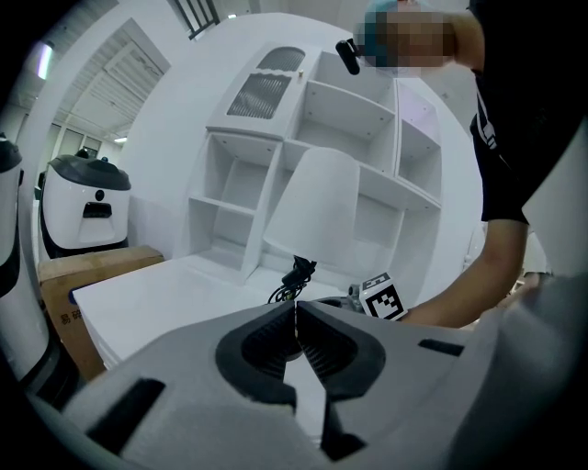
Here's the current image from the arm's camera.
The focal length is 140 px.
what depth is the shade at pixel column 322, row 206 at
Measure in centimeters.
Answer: 18.2 centimeters
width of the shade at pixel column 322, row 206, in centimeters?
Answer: 11.3 centimeters
